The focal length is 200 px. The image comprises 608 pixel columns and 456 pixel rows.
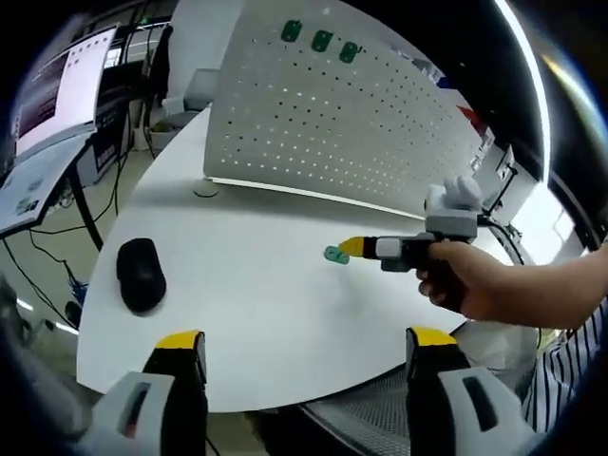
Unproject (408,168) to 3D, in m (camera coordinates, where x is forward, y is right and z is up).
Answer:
(0.444, 0.268, 0.178)

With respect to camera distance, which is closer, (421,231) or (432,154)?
(432,154)

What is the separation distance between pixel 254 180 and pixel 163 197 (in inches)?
7.25

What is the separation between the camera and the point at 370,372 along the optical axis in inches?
8.05

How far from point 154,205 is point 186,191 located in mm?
71

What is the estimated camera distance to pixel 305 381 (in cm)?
17.9

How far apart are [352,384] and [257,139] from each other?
40.6 cm

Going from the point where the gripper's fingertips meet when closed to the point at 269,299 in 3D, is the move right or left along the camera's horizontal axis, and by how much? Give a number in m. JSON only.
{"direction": "left", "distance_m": 0.042}

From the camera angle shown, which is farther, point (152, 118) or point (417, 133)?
point (152, 118)

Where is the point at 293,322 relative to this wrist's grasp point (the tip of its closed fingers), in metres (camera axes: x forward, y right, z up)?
(0.104, -0.012, -0.052)

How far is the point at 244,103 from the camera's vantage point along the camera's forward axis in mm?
270

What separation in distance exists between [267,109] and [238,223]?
202 millimetres

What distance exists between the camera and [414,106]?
317mm

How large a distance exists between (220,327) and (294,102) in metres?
0.35

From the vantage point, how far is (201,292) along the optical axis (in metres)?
0.21

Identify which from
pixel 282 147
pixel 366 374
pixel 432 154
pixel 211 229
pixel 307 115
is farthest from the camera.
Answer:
pixel 432 154

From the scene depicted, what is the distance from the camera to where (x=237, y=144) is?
325 millimetres

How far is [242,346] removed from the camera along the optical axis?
18.6 centimetres

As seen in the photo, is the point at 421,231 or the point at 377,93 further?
the point at 421,231

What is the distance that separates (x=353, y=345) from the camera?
228 mm

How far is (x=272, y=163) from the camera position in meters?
0.37

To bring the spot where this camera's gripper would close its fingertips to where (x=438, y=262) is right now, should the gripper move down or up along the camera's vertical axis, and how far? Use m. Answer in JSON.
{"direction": "up", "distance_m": 0.023}

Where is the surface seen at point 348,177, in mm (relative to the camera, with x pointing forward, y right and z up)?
(432, 98, 137)

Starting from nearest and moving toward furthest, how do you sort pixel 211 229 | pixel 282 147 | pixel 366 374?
pixel 366 374 < pixel 211 229 < pixel 282 147

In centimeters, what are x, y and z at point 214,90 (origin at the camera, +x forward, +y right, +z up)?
(149.9, -93.3, 151.5)

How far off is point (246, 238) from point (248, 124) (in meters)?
0.20

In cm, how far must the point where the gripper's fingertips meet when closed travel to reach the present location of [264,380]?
11.3
